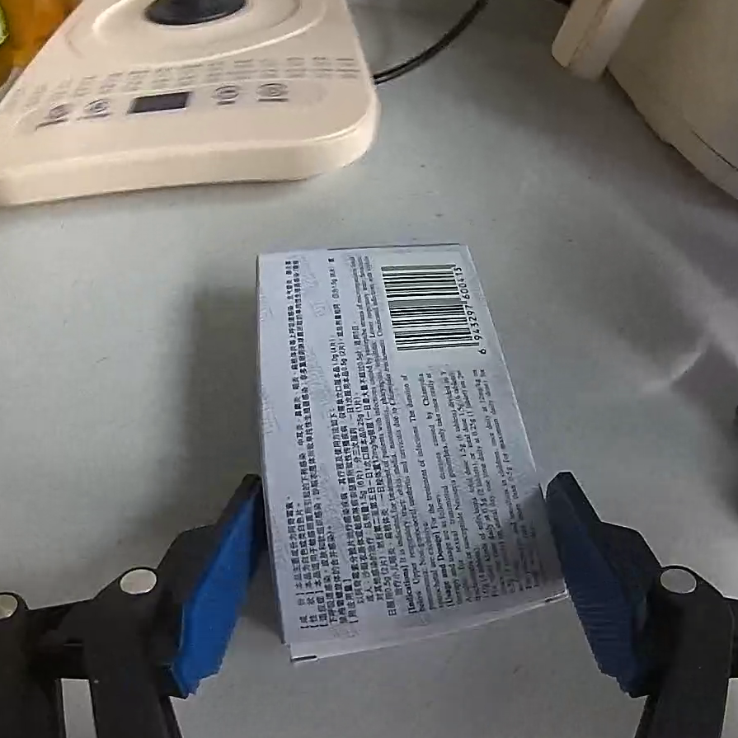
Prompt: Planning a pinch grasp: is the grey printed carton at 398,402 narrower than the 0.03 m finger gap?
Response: Nope.

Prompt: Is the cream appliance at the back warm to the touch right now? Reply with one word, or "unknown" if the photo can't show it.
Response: Unknown

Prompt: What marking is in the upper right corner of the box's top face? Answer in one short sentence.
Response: There is a black-and-white barcode with a number beside it.

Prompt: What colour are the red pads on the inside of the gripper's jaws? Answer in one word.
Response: Blue

